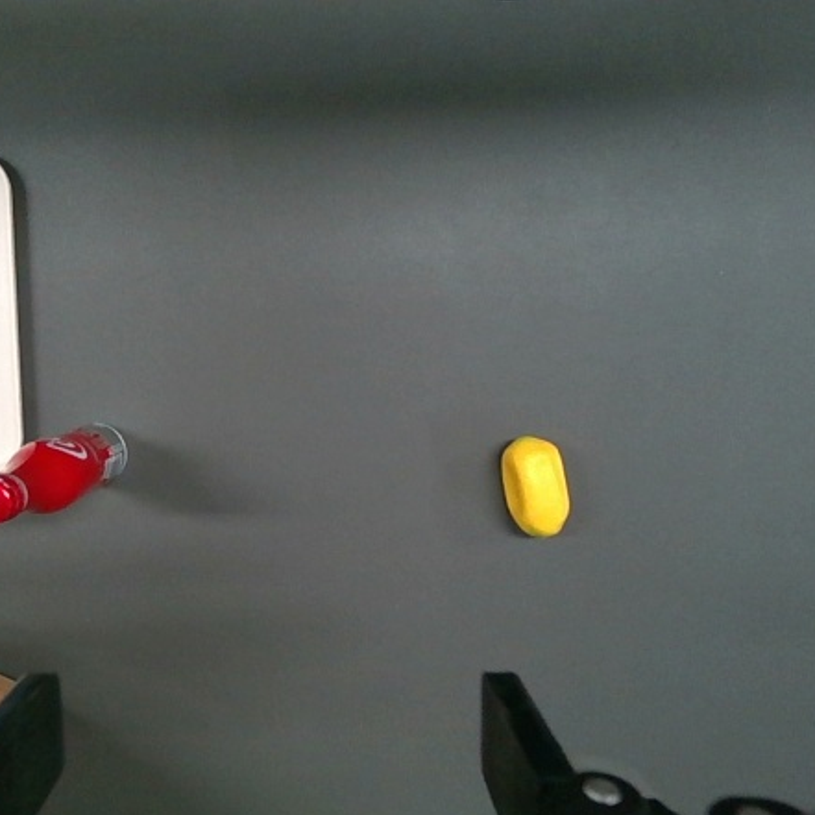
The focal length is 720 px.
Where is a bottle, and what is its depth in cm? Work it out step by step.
Location: (50, 474)
Opposite edges: (36, 440), (59, 509)
Span in pixels = sqrt((59 - 36)^2 + (509 - 440)^2) = 73 px
Actual span: about 5.0 cm
Depth = focal length * actual span / span in pixels = 720 * 5.0 / 73 = 49.3 cm
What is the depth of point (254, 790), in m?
0.64
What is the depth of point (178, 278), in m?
0.58
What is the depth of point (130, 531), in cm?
61.0
